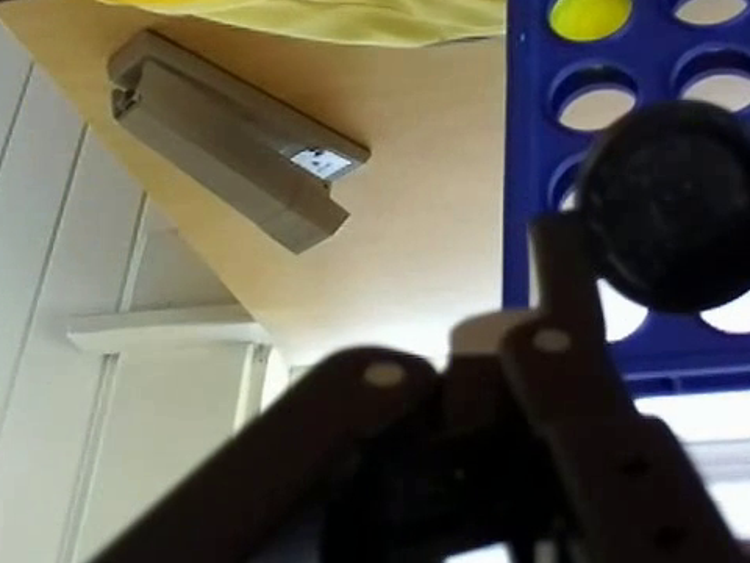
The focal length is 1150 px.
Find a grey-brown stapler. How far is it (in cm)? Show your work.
Position in the image: (246, 138)
Opposite edges: (108, 78), (344, 208)
Apparent span = sqrt((344 - 108)^2 + (208 - 78)^2) = 269 px
True span ≈ 13.4 cm
Distance from the camera = focal length * true span / apparent span = 1150 * 13.4 / 269 = 57.3 cm
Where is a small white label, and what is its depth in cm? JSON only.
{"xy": [324, 164], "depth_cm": 61.1}
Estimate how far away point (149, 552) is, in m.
0.093
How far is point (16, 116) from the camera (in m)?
1.107
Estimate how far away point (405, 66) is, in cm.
56.1
